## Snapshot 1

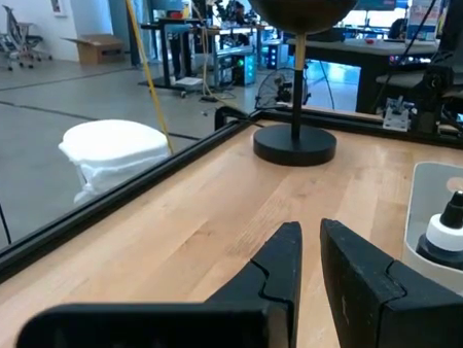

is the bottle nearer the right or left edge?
right
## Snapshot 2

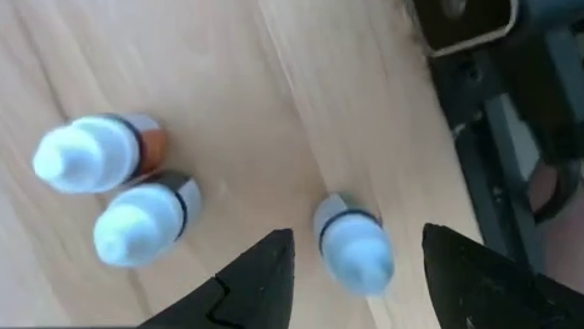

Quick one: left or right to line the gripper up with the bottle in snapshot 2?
left
